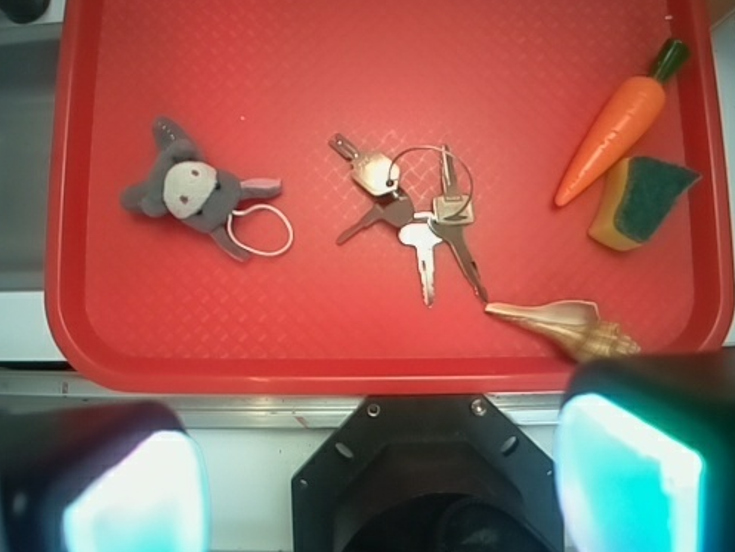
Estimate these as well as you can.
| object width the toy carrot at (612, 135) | 2.8 cm. |
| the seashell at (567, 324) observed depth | 28.0 cm. |
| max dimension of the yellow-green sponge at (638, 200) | 6.1 cm. |
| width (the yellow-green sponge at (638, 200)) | 4.2 cm. |
